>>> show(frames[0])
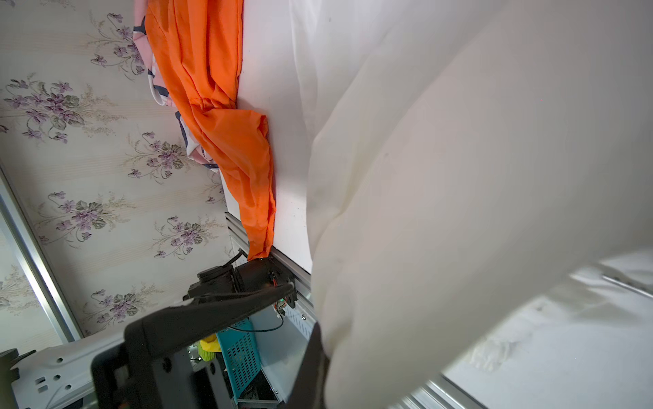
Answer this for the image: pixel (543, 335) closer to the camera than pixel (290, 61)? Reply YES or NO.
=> YES
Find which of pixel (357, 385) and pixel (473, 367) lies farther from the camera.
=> pixel (473, 367)
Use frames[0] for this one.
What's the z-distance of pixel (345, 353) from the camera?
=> 71 mm
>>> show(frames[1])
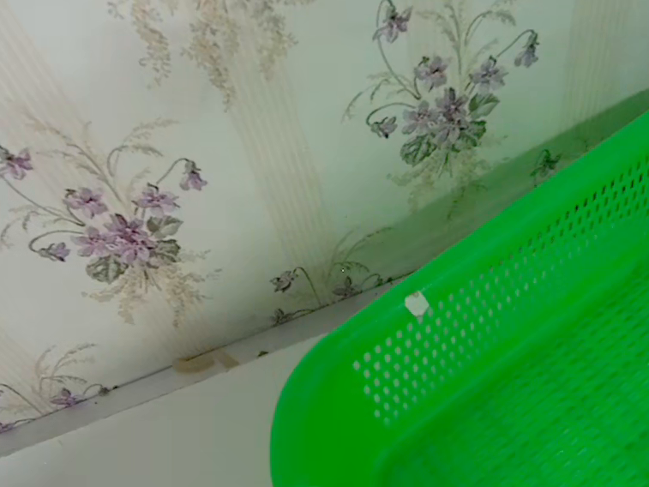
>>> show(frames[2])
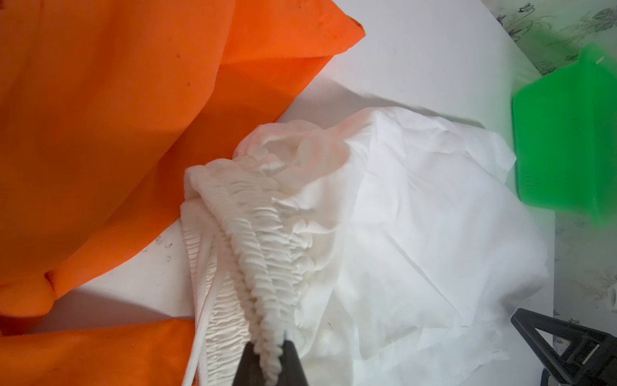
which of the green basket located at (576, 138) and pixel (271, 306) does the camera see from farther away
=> the green basket located at (576, 138)
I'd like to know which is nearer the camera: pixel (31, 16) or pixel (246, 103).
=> pixel (31, 16)
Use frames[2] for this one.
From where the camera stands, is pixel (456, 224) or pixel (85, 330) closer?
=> pixel (85, 330)
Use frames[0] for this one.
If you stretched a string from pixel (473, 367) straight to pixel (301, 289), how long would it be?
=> 254 mm
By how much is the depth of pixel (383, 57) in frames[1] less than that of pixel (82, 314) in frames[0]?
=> 209 mm
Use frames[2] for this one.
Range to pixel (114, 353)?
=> 123 mm
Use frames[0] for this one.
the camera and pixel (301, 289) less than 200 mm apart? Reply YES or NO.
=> NO
